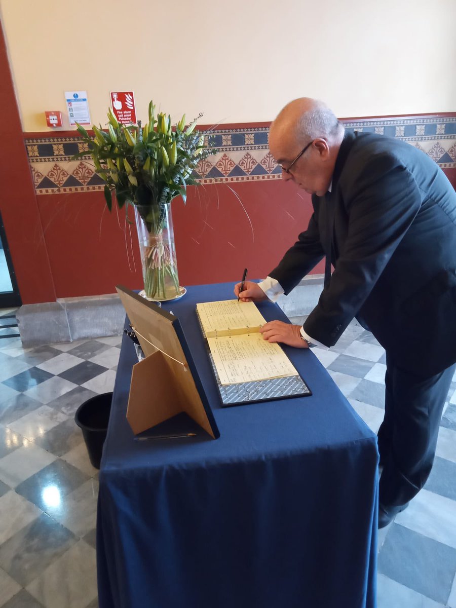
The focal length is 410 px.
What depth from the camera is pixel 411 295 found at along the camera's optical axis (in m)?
1.29

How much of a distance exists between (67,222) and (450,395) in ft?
9.10

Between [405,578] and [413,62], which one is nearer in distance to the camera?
[405,578]

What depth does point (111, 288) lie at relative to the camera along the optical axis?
319 centimetres

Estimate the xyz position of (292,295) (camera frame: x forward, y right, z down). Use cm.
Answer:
(344, 54, -7)

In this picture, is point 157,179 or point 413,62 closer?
point 157,179

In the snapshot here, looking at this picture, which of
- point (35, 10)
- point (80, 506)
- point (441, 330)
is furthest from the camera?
point (35, 10)

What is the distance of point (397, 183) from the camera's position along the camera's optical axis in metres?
1.15

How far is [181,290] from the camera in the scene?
182 cm

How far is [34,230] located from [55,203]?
248mm

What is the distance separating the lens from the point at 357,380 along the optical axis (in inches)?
102

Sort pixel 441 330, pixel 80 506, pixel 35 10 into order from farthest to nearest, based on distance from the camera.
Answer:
pixel 35 10 > pixel 80 506 > pixel 441 330

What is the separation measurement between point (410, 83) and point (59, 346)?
3.27m

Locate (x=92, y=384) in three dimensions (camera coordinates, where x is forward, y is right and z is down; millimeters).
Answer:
(2625, -869, 518)

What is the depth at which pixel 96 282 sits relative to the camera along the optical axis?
3.15 metres

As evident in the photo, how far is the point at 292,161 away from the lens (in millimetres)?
1306

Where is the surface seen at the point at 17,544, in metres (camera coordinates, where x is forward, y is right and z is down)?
(1.60, -0.82, 0.94)

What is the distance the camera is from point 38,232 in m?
2.93

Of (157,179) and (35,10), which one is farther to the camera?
(35,10)

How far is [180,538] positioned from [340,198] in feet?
3.50

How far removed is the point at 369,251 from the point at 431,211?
11.0 inches

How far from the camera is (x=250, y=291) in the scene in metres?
1.67

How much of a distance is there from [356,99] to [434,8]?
77 centimetres
